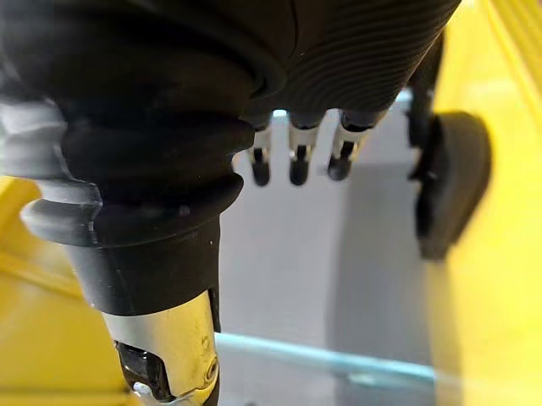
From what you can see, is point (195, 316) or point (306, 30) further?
point (195, 316)

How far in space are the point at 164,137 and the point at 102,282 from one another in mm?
43

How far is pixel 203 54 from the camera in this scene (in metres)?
0.048

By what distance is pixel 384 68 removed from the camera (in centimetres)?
7.2

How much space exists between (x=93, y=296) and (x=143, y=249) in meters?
0.021

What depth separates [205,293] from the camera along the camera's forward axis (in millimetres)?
82

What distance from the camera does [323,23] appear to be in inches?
2.26

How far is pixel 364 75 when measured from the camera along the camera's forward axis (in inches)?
2.92

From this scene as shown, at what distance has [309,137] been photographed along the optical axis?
159 millimetres

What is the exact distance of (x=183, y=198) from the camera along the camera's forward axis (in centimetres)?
6.1

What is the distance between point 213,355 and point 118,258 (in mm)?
54

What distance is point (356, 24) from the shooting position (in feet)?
0.192

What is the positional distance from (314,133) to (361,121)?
0.146ft

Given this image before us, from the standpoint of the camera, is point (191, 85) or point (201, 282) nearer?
point (191, 85)

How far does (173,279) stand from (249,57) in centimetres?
5.8

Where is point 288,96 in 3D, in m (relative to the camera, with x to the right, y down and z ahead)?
(0.008, -0.038, 0.082)

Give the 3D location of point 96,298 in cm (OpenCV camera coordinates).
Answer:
(-4.5, 2.3, 6.9)

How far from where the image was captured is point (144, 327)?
0.074 metres

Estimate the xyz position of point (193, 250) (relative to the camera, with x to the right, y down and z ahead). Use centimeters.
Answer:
(-2.0, 1.0, 7.1)

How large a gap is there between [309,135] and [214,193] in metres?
0.109

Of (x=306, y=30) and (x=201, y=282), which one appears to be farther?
(x=201, y=282)
